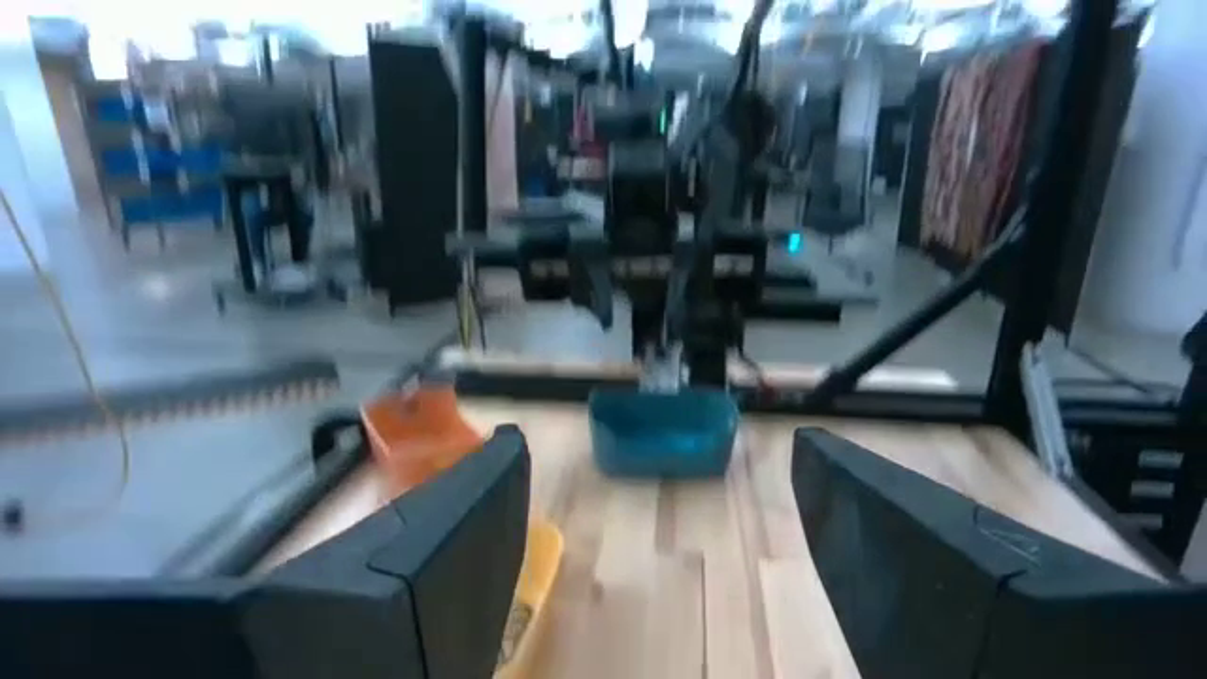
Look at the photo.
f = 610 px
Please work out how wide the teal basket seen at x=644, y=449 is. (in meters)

0.142 meters.

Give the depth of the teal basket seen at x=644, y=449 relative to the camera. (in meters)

0.605 meters.

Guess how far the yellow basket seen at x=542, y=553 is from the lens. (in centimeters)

45.1 centimeters.

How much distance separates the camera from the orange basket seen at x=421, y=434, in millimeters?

683 millimeters.

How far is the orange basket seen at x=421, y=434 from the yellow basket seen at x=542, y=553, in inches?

11.3 inches.

